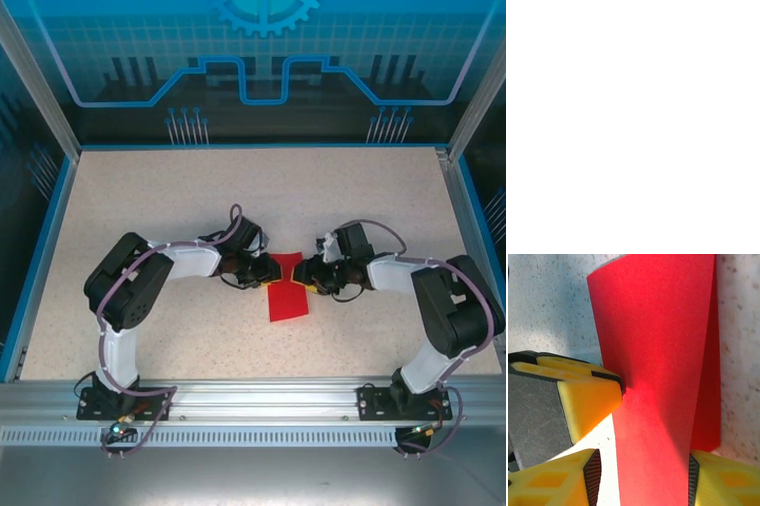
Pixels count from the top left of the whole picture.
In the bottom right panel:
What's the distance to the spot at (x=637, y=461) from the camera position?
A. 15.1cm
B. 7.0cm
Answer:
A
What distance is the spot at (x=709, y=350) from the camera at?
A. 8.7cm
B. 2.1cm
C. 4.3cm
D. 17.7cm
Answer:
A
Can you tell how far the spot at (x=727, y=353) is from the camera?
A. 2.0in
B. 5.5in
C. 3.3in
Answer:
C
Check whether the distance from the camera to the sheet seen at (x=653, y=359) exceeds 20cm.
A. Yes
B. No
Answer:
B
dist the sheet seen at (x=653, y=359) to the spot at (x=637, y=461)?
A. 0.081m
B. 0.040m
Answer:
A
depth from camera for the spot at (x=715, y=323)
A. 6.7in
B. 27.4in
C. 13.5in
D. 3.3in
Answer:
D
